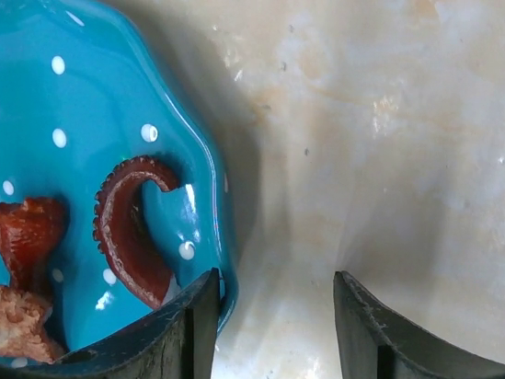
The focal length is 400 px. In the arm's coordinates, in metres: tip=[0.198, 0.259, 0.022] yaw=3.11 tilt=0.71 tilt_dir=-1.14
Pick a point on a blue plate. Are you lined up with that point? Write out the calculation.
Blue plate: pixel (40, 97)
Spot straight below the gripper: (287, 269)
Offset right in the image ≈ -0.110 m
Offset up in the image ≈ 0.068 m
Image right, in the arm's axes = (cos(yaw), sin(yaw)) = (cos(3.11), sin(3.11)) = (-1.000, 0.032)
Image up, in the arm's axes = (-sin(yaw), cos(yaw)) = (-0.032, -1.000)
Move = offset right × image right + offset up × image up = -0.110 × (-1.000, 0.032) + 0.068 × (-0.032, -1.000) = (0.108, -0.072) m
New position = tip + move = (0.198, 0.259) + (0.108, -0.072) = (0.306, 0.187) m
Distance to move = √(0.108² + (-0.072)²) = 0.130 m
Lined up (within 0.02 m)? 0.130 ≥ 0.02, so no
